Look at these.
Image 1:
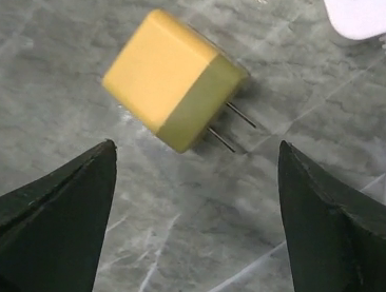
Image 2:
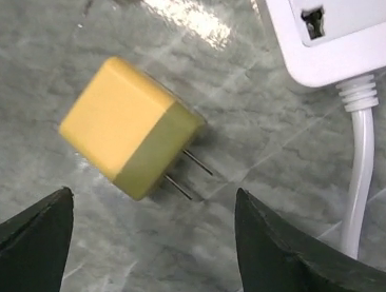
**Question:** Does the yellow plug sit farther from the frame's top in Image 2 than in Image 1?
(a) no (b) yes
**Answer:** (b)

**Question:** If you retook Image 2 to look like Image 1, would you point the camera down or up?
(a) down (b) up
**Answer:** (a)

